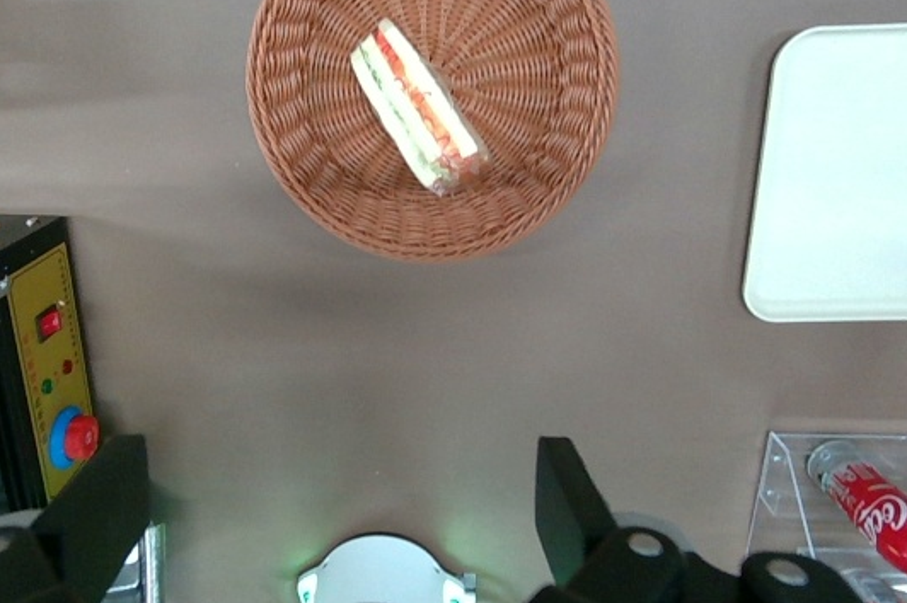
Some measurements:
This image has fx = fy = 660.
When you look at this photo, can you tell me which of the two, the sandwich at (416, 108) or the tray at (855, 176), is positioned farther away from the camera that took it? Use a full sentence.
Between the sandwich at (416, 108) and the tray at (855, 176), the more distant from the lens is the tray.
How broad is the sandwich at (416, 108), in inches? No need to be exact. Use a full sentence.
A gripper closing on the sandwich at (416, 108) needs an opening of about 2 in.
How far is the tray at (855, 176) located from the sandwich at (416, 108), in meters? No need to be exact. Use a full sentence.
The tray at (855, 176) and the sandwich at (416, 108) are 0.40 m apart.
